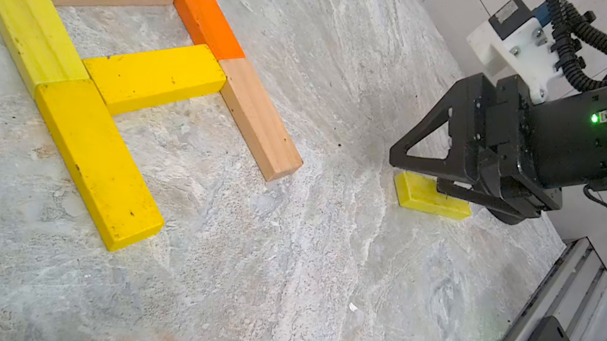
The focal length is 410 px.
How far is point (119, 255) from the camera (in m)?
0.219
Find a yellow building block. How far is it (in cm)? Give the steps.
Location: (154, 77)
Opposite edges: (97, 87), (223, 71)
Apparent size = √((223 - 97)² + (87 - 71)²) = 127 px
Actual size ≈ 8.5 cm
Depth = focal length × actual size / apparent size = 410 × 8.5 / 127 = 27.4 cm
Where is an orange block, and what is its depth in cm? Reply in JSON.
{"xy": [196, 3], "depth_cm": 30.9}
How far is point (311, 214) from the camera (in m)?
0.306
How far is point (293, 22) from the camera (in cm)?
39.1
